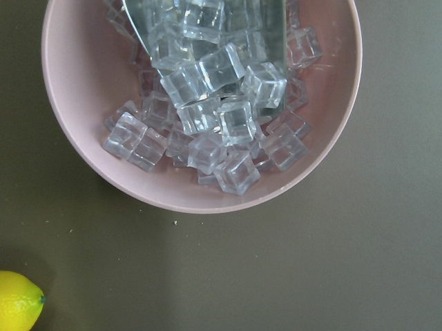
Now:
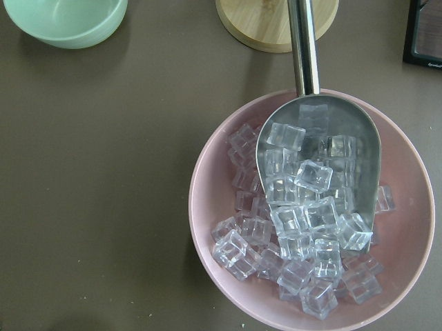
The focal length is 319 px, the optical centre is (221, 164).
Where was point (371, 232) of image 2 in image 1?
[286, 82]
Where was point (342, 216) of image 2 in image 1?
[248, 67]
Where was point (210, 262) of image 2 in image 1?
[97, 153]
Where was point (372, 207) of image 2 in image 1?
[284, 49]
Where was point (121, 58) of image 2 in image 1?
out of view
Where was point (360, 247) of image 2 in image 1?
[276, 104]
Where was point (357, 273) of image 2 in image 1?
[279, 136]
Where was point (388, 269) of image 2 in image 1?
[316, 127]
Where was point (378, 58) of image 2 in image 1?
out of view
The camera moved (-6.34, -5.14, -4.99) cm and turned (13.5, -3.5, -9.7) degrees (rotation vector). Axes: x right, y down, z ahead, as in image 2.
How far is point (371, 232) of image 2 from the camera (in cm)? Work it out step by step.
Same point in image 1: (286, 82)
Lens distortion: small
Corrected for the turn = (286, 82) rotated by (-13.5, 3.5, 9.7) degrees = (311, 171)
Shift in y = 171 − 232 = -61 px
Pixels from centre = 171 − 164 = 7 px
Depth = (focal length × move down − pixels from centre × move ahead) / shift = (319 × (-5.14) − 7 × (-4.99)) / (-61) = (-1639.66 − (-34.93)) / (-61) = -1604.73 / (-61) = 26.3 cm
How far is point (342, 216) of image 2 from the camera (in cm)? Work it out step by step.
Same point in image 1: (248, 67)
Lens distortion: small
Corrected for the turn = (248, 67) rotated by (-13.5, 3.5, 9.7) degrees = (276, 151)
Shift in x = 276 − 342 = -66 px
Pixels from centre = 276 − 221 = 55 px
Depth = (focal length × move right − pixels from centre × move ahead) / shift = (319 × (-6.34) − 55 × (-4.99)) / (-66) = (-2022.46 − (-274.45)) / (-66) = -1748.01 / (-66) = 26.5 cm
